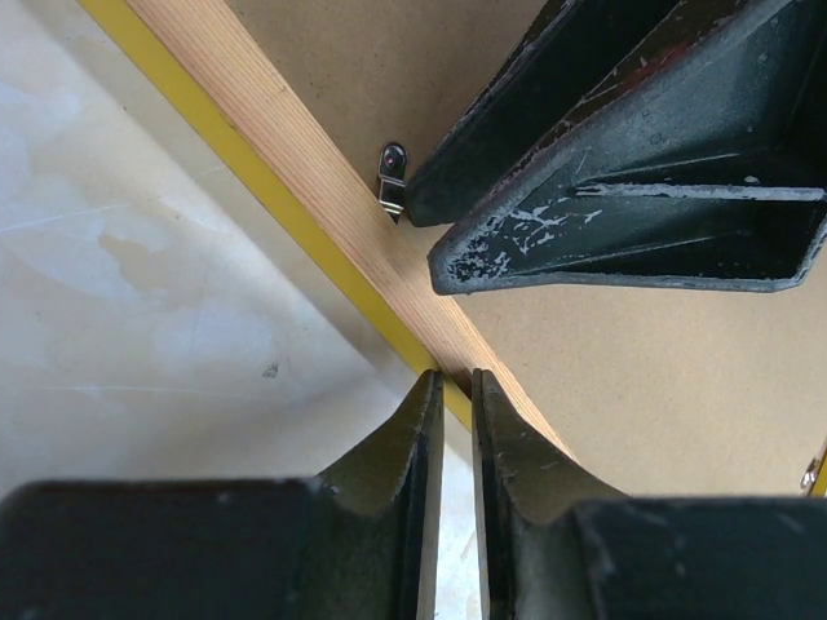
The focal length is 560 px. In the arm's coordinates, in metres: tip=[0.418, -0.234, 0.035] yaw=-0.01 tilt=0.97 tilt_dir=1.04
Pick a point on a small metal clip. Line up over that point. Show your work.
Small metal clip: pixel (392, 162)
Spot straight below the gripper: (447, 380)
Gap right in the image ~ -0.016 m
Gap up in the image ~ 0.057 m
Image right, in the arm's axes = (cos(yaw), sin(yaw)) = (cos(-0.01), sin(-0.01)) = (1.000, -0.010)
Image up, in the arm's axes = (-sin(yaw), cos(yaw)) = (0.010, 1.000)
Move = gap right * image right + gap up * image up = -0.016 * (1.000, -0.010) + 0.057 * (0.010, 1.000) = (-0.015, 0.057) m
Target = tip + move = (0.418, -0.234) + (-0.015, 0.057) = (0.403, -0.177) m
Distance to move = sqrt((-0.015)**2 + 0.057**2) = 0.059 m
Lined up before the move (within 0.02 m)? 0.059 >= 0.02, so no
